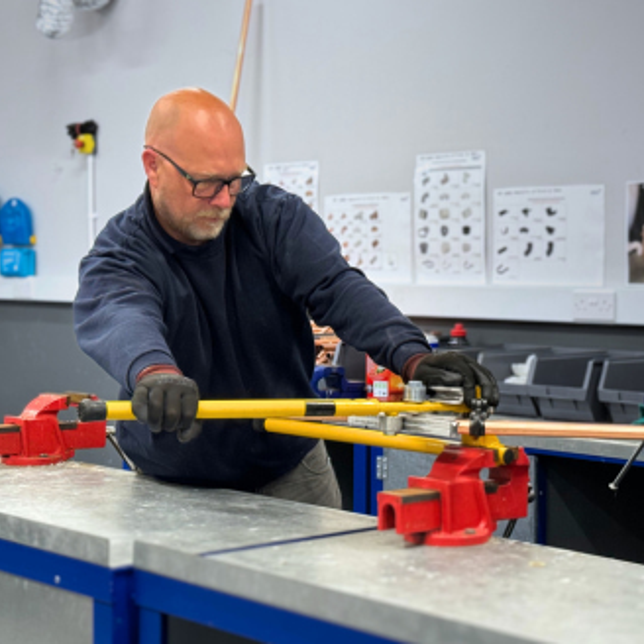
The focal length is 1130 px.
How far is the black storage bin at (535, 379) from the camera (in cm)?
339.3
